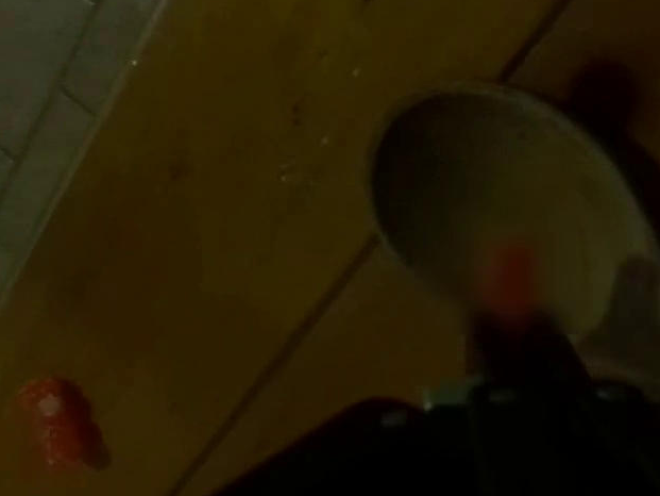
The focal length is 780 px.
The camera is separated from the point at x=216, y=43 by 205 mm.
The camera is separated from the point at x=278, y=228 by 215 mm.
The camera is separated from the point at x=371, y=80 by 194 mm.
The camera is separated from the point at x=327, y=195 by 207 mm.
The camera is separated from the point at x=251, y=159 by 211 mm.
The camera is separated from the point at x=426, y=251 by 194 mm.
